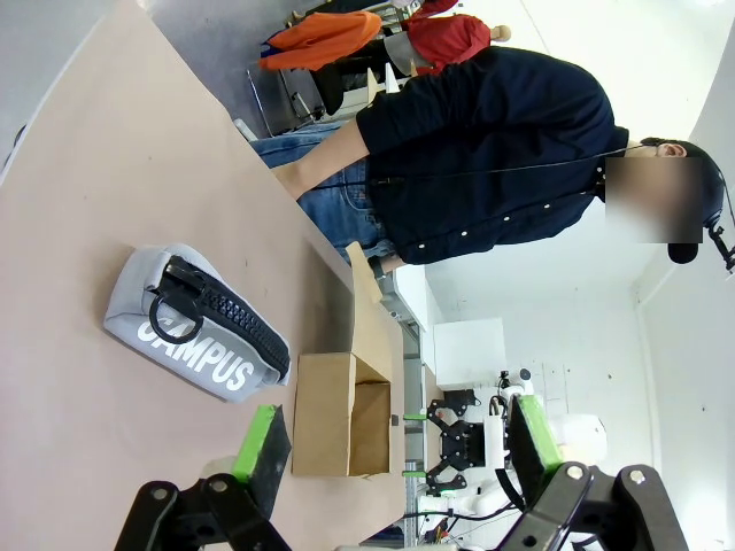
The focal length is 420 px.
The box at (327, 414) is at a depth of 57.4 centimeters.
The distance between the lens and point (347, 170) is 81.3 centimeters.
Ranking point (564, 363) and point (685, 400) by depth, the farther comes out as point (564, 363).
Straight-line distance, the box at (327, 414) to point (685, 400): 303.9 centimeters.
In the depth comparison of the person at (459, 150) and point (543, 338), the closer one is the person at (459, 150).
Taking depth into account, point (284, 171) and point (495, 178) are 40.1 centimeters apart.
